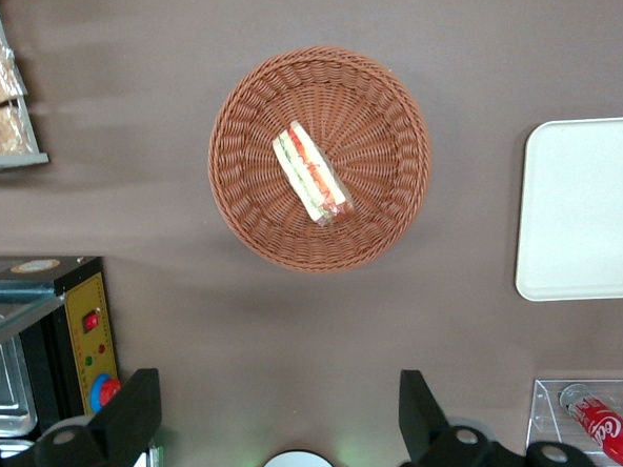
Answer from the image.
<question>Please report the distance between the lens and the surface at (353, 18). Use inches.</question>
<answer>21.6 in.</answer>
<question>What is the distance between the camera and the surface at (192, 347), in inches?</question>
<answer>26.5 in.</answer>
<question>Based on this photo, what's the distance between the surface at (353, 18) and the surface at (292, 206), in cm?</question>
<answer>26.6 cm.</answer>
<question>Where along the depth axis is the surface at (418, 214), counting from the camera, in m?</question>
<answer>0.605 m.</answer>
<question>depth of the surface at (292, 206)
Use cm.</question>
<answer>59.9 cm.</answer>
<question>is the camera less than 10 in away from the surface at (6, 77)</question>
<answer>No.</answer>
